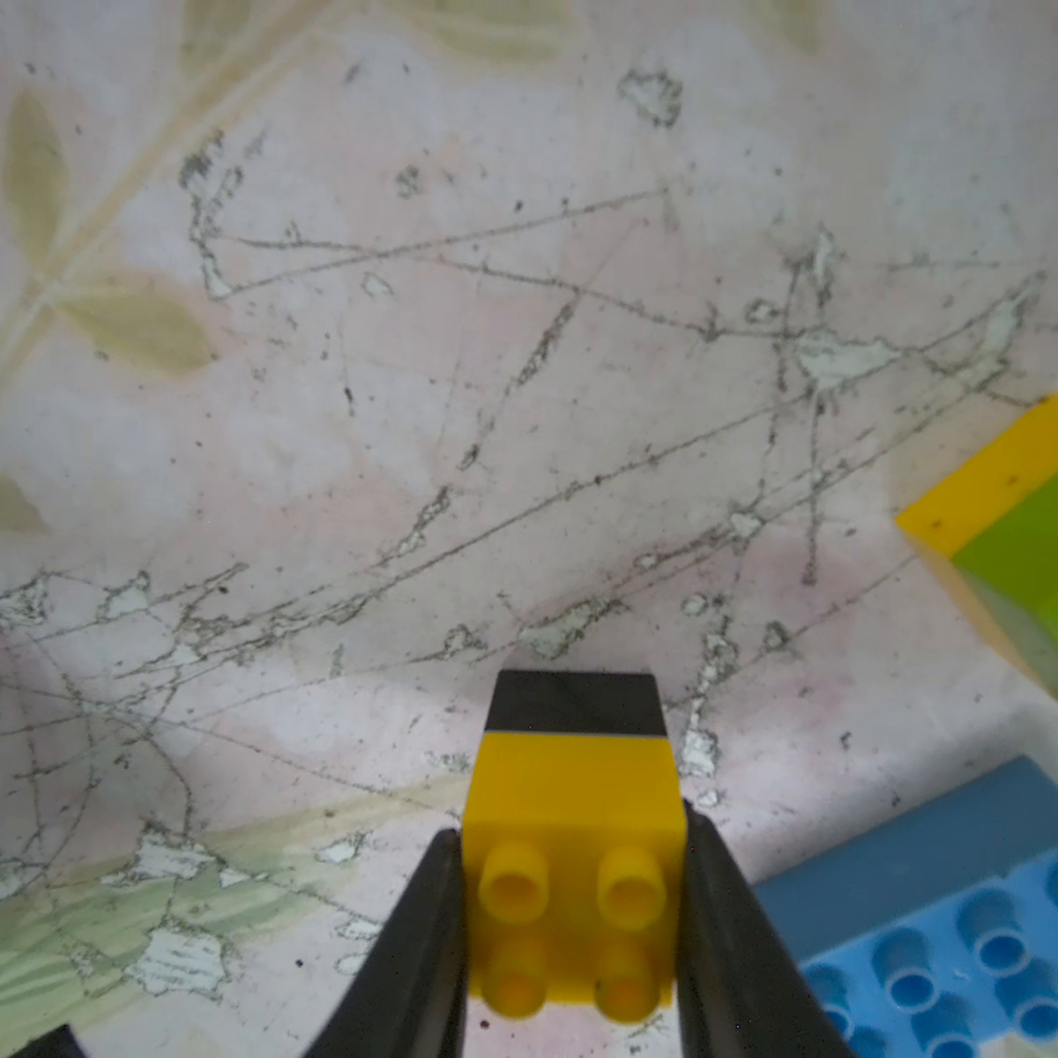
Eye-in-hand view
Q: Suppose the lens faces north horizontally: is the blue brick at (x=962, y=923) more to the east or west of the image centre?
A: east
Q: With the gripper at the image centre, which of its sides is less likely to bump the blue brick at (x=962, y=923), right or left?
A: left
